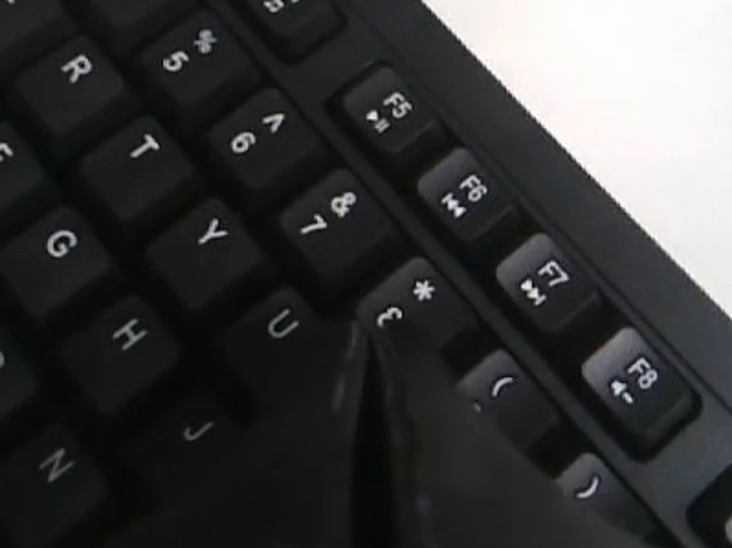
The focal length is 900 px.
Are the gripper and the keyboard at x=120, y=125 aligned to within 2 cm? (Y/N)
N.
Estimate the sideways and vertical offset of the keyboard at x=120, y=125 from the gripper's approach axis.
Left 0.040 m, up 0.030 m.
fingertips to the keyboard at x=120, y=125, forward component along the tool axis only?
About 0.044 m.
